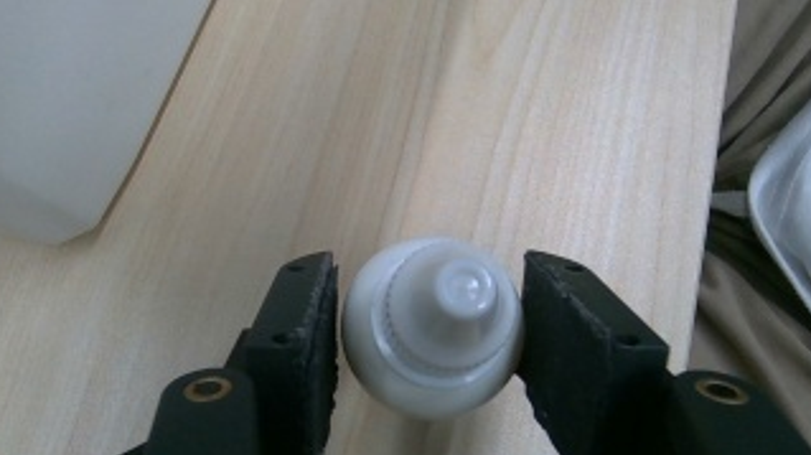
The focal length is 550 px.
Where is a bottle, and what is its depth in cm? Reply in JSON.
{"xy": [430, 324], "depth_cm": 8.1}
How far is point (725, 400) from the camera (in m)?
0.066
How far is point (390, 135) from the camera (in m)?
0.153
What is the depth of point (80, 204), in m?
0.128
